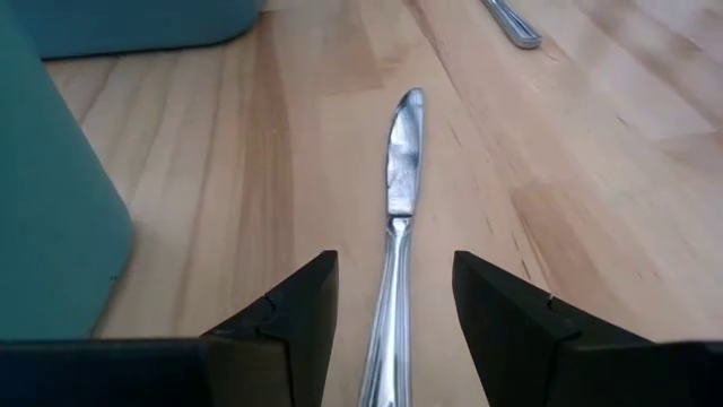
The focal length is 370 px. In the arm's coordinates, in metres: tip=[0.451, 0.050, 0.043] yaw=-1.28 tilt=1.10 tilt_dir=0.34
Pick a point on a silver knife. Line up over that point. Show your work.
Silver knife: at (388, 383)
Where the gripper would land: (400, 328)
Error right in the image ≈ -0.005 m
Error up in the image ≈ -0.019 m
Image right, in the arm's axes = (cos(yaw), sin(yaw)) = (cos(-1.28), sin(-1.28)) = (0.287, -0.958)
Image up, in the arm's axes = (-sin(yaw), cos(yaw)) = (0.958, 0.287)
Move = error right * image right + error up * image up = -0.005 * (0.287, -0.958) + (-0.019) * (0.958, 0.287) = (-0.020, -0.001) m
New position = tip + move = (0.451, 0.050) + (-0.020, -0.001) = (0.431, 0.049) m
Distance to move = sqrt((-0.020)^2 + (-0.001)^2) = 0.02002 m
Lined up before moving (within 0.02 m)? 0.02002 >= 0.02, so no
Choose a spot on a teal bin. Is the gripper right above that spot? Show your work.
Teal bin: at (66, 233)
Where the gripper would land: (400, 328)
Error right in the image ≈ -0.115 m
Error up in the image ≈ 0.019 m
Image right, in the arm's axes = (cos(yaw), sin(yaw)) = (cos(-1.28), sin(-1.28)) = (0.287, -0.958)
Image up, in the arm's axes = (-sin(yaw), cos(yaw)) = (0.958, 0.287)
Move = error right * image right + error up * image up = -0.115 * (0.287, -0.958) + 0.019 * (0.958, 0.287) = (-0.015, 0.116) m
New position = tip + move = (0.451, 0.050) + (-0.015, 0.116) = (0.436, 0.166) m
Distance to move = sqrt((-0.015)^2 + 0.116^2) = 0.117 m
Lined up (within 0.02 m)? 0.117 >= 0.02, so no
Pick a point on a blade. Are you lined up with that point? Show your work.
Blade: at (408, 126)
Where the gripper would land: (400, 328)
Error right in the image ≈ 0.013 m
Error up in the image ≈ 0.120 m
Image right, in the arm's axes = (cos(yaw), sin(yaw)) = (cos(-1.28), sin(-1.28)) = (0.287, -0.958)
Image up, in the arm's axes = (-sin(yaw), cos(yaw)) = (0.958, 0.287)
Move = error right * image right + error up * image up = 0.013 * (0.287, -0.958) + 0.120 * (0.958, 0.287) = (0.119, 0.022) m
New position = tip + move = (0.451, 0.050) + (0.119, 0.022) = (0.570, 0.072) m
Distance to move = sqrt(0.119^2 + 0.022^2) = 0.121 m
Lined up (within 0.02 m)? 0.121 >= 0.02, so no
